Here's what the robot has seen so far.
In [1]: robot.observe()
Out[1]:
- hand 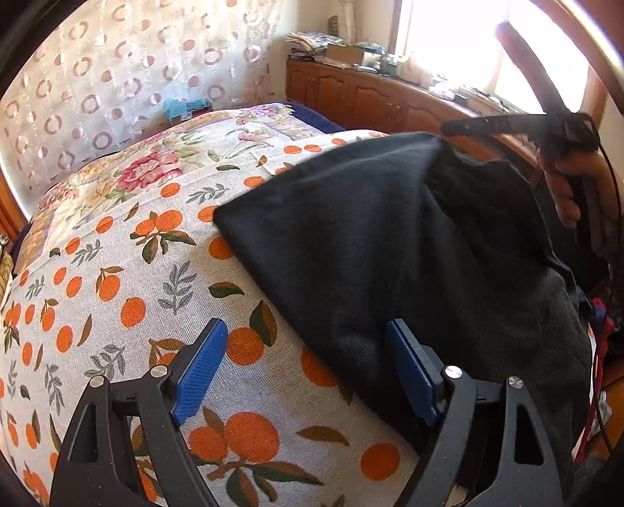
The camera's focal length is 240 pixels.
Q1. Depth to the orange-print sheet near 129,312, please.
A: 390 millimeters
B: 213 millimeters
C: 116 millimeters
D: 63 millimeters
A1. C

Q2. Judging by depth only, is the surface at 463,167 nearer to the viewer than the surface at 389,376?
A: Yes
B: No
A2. B

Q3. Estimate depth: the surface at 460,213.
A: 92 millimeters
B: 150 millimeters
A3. B

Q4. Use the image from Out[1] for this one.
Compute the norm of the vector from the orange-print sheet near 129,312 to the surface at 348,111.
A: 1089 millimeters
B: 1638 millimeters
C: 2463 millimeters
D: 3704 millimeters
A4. B

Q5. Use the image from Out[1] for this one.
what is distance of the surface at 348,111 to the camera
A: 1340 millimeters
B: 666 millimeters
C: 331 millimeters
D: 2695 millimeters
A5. A

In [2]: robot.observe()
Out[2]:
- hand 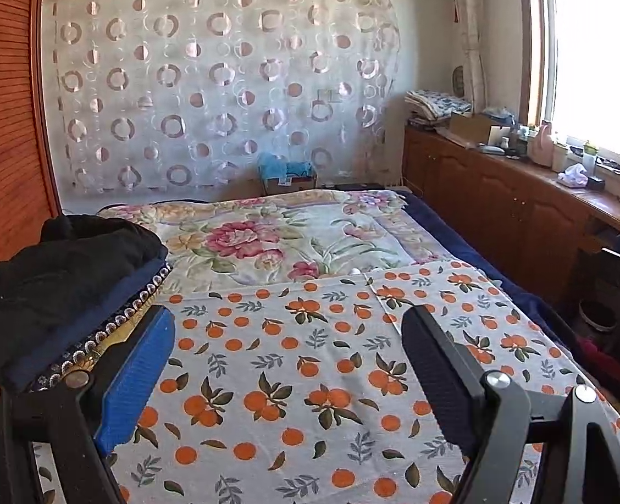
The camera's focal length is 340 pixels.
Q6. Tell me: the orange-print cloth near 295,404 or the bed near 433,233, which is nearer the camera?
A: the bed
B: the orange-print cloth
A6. B

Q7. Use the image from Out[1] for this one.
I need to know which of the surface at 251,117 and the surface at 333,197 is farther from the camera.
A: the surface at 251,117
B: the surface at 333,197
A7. A

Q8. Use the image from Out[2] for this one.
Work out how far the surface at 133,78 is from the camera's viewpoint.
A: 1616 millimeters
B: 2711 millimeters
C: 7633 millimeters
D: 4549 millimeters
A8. A

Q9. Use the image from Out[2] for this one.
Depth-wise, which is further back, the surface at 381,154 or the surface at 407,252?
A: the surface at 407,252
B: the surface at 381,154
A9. B

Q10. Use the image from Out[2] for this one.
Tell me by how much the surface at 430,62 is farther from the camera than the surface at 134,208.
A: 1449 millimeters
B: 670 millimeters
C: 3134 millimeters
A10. B

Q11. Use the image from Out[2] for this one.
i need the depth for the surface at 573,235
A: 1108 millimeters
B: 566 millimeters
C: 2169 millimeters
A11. A

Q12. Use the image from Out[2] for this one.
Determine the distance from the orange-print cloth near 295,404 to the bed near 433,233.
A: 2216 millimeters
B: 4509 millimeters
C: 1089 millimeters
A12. C

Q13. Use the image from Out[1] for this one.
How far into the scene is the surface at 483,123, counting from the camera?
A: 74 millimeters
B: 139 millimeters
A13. B

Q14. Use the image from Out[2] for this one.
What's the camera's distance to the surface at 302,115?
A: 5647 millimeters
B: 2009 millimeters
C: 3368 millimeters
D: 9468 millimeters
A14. B

